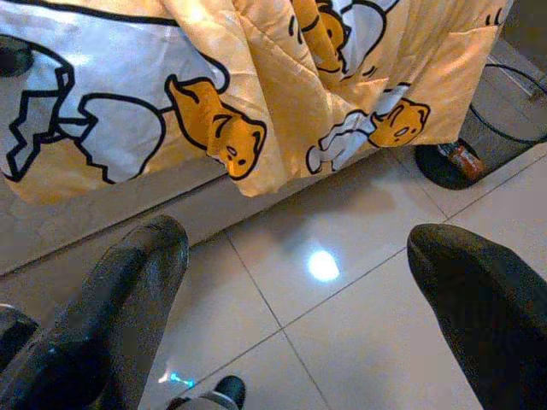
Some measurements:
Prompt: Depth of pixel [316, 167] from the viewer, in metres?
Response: 0.595 metres

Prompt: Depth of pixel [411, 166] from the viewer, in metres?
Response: 0.928 metres

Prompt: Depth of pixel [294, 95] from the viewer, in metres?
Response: 0.415 metres

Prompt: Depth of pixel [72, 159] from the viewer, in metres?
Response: 0.337 metres

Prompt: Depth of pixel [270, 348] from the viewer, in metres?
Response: 0.703 metres

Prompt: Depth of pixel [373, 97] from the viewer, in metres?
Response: 0.529 metres

